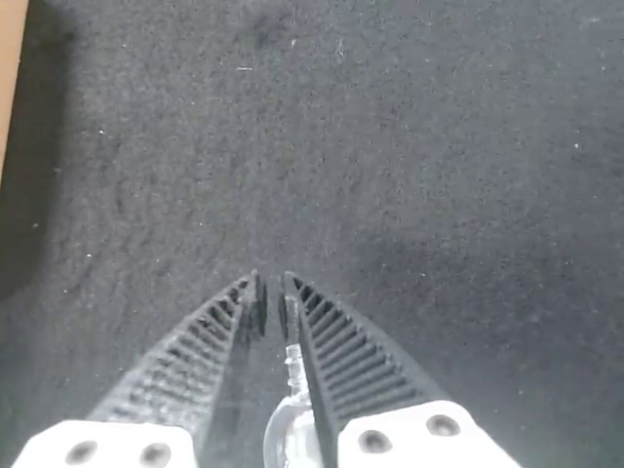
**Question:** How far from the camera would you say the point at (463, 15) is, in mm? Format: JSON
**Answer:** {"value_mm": 193}

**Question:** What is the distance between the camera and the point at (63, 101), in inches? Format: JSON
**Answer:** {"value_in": 7.9}

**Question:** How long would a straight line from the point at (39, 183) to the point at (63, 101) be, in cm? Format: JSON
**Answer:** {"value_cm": 3.9}

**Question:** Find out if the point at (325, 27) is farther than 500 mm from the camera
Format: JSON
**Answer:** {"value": false}

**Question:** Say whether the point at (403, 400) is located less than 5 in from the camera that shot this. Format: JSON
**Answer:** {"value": true}

